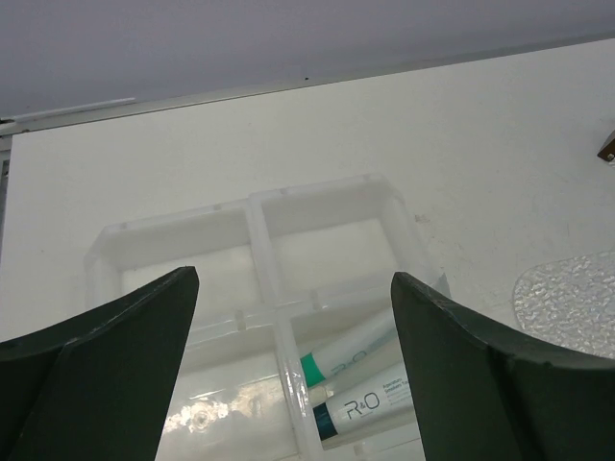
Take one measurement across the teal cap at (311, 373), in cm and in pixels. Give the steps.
Physical size: about 2.7 cm
Edge pixels: (303, 356), (317, 384)
Apparent size = sqrt((317 - 303)^2 + (384 - 356)^2) = 31 px
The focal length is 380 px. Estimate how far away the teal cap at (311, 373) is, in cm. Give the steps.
Depth = focal length * physical size / apparent size = 380 * 2.7 / 31 = 33.1 cm
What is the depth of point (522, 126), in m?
0.551
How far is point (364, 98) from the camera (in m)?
0.563
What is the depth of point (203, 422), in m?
0.346
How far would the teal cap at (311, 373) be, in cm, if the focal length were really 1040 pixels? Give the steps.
Depth = focal length * physical size / apparent size = 1040 * 2.7 / 31 = 90.6 cm
